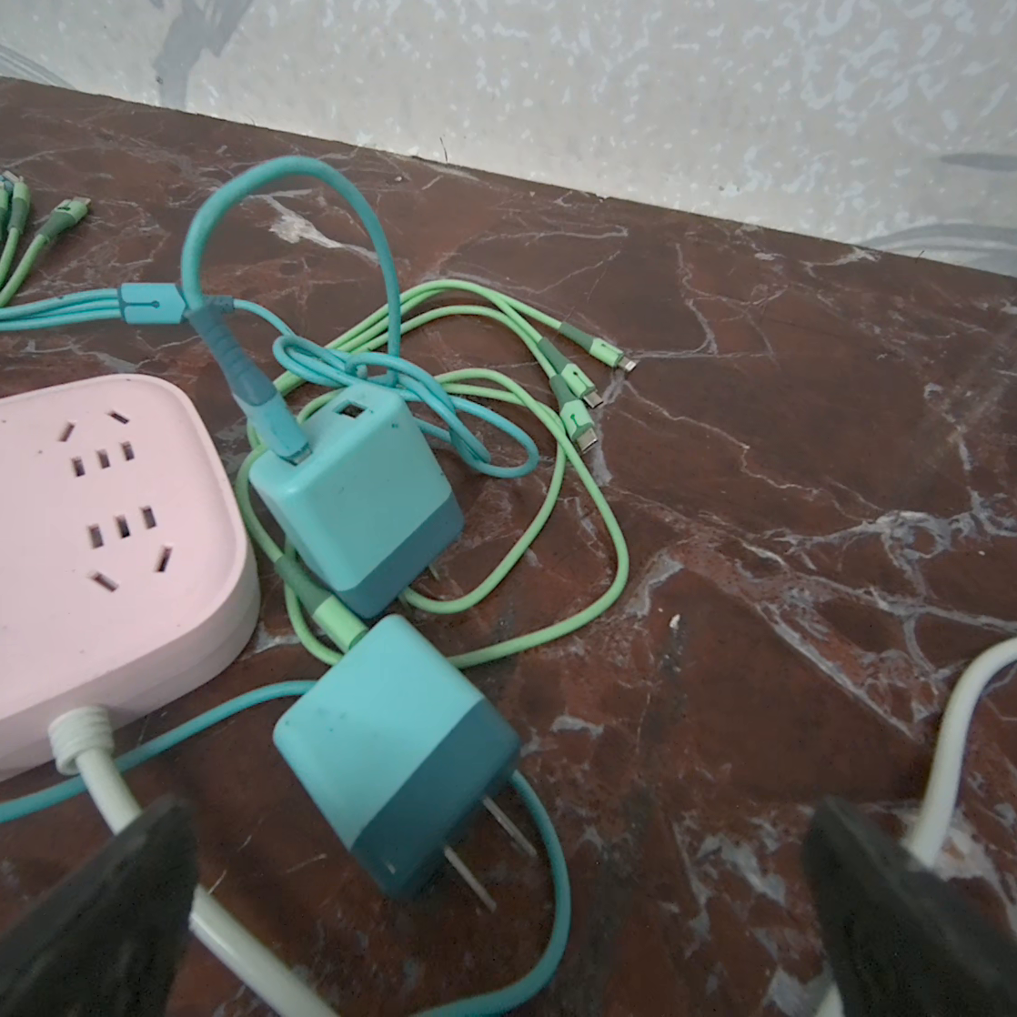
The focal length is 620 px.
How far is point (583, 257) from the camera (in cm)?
33.6
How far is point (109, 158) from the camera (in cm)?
33.9
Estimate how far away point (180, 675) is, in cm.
15.5
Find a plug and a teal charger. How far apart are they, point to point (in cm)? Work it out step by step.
Plug: at (397, 741), depth ≈ 13.8 cm
Teal charger: at (366, 510), depth ≈ 15.7 cm
Offset across the image ≈ 4.9 cm
Depth offset = 15.7 - 13.8 = 1.9 cm
Straight-line distance = sqrt(offset across the image^2 + depth offset^2) = sqrt(4.9^2 + 1.9^2) = 5.3 cm
